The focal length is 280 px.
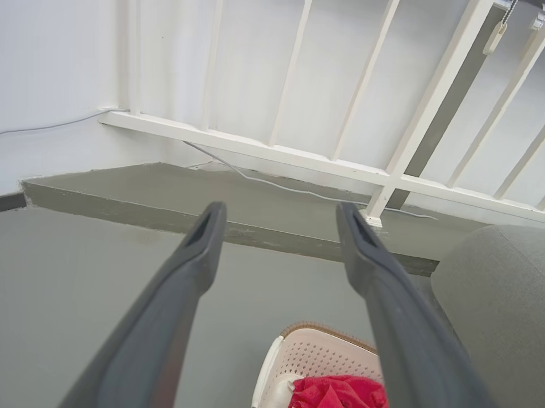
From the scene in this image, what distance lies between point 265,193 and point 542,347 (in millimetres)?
720

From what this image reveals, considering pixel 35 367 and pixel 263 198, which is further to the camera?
pixel 263 198

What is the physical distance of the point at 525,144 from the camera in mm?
887

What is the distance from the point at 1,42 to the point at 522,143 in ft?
4.642

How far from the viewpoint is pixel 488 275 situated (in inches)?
21.28

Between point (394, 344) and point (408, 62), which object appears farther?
point (408, 62)

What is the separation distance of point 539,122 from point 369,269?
3.797 feet

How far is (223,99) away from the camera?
0.771m

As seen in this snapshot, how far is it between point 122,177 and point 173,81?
0.315 m

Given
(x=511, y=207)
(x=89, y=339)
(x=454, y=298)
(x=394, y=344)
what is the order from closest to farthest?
1. (x=394, y=344)
2. (x=89, y=339)
3. (x=454, y=298)
4. (x=511, y=207)

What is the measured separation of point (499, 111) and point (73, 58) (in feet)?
3.538

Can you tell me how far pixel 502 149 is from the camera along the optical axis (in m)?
0.897

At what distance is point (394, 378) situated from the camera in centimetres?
6.4

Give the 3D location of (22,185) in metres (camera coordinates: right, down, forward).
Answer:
(-0.635, -0.048, 0.680)

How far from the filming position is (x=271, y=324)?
0.619 metres

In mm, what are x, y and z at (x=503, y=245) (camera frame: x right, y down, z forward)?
(460, 82, 546)

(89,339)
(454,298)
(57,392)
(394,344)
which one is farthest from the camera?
(454,298)

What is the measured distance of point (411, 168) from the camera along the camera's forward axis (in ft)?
3.320

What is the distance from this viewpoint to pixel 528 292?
468mm

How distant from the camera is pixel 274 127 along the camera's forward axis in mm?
742

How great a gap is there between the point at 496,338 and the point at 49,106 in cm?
104.7

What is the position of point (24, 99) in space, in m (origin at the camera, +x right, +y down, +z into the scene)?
(-0.548, -0.231, 0.581)
